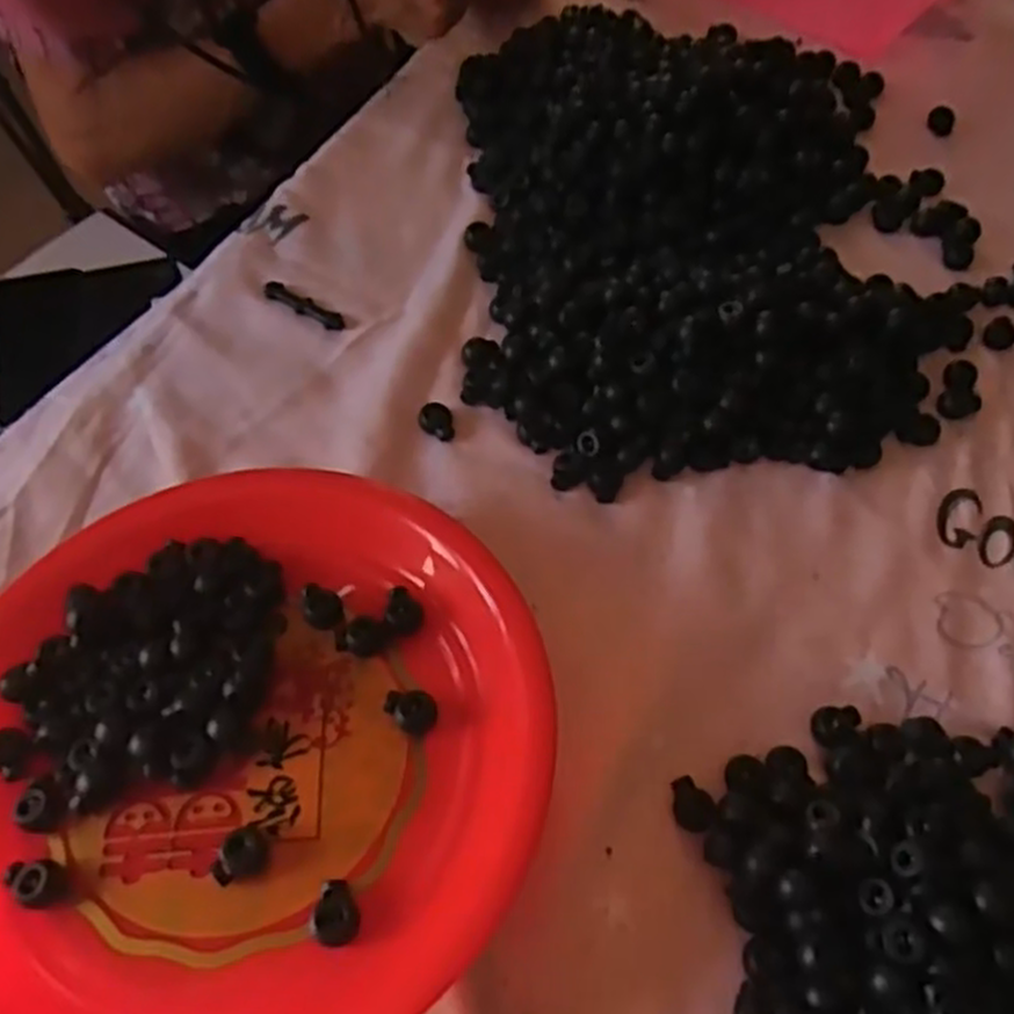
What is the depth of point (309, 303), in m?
0.536
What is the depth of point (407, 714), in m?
0.372
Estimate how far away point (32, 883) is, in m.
0.343
